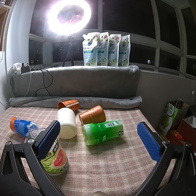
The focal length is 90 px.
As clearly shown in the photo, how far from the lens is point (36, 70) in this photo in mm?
431

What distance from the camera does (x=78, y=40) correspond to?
39.76 inches

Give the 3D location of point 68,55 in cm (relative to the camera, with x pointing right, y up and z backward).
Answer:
(-16.9, 24.3, -47.6)

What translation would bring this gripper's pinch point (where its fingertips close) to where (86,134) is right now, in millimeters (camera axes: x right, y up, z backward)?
(-33, -65, -101)

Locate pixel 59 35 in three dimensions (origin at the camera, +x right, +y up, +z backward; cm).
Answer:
(-49.8, 80.7, -93.6)

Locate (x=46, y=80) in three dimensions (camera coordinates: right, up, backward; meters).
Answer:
(-0.275, 0.091, -0.433)

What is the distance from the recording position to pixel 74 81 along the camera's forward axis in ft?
1.461

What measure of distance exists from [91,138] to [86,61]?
44.4 centimetres

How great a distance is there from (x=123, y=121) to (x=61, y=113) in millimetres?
237

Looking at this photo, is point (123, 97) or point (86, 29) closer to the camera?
point (123, 97)

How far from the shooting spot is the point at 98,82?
0.452 m

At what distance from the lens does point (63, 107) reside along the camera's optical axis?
15.73 inches

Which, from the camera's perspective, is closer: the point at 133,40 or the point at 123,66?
the point at 123,66

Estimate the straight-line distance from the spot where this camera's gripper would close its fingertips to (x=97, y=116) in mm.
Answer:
191

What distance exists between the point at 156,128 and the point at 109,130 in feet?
1.931

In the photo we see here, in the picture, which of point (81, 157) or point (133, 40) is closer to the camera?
point (81, 157)

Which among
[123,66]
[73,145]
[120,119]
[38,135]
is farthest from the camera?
[123,66]

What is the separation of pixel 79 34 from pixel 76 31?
67.2cm

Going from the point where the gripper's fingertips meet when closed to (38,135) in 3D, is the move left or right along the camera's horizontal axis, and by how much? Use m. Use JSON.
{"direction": "left", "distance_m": 0.061}

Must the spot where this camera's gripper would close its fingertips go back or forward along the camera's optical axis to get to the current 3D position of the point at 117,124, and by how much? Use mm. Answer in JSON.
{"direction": "forward", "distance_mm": 136}

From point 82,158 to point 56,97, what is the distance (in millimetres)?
344

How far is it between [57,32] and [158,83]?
68.2 cm

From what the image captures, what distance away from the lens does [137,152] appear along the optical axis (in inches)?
8.53

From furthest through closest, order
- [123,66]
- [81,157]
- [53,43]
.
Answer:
[53,43], [123,66], [81,157]

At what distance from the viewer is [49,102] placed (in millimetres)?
436

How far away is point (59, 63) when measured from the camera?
1.128 m

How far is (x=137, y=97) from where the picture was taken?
1.463 ft
